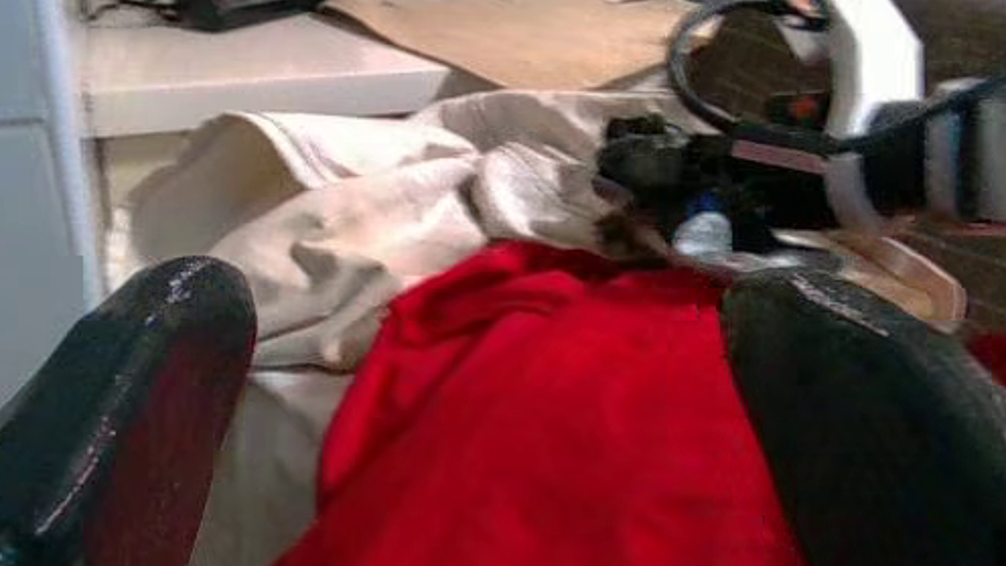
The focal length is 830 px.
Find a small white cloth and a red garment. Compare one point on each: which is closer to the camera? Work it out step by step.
Small white cloth: pixel (337, 211), depth ≈ 36.3 cm
Red garment: pixel (550, 528), depth ≈ 23.2 cm
Comparison: 23.2 < 36.3
Answer: red garment
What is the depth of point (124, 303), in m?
0.08
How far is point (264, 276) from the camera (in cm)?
34.8
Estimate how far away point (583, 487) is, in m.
0.24
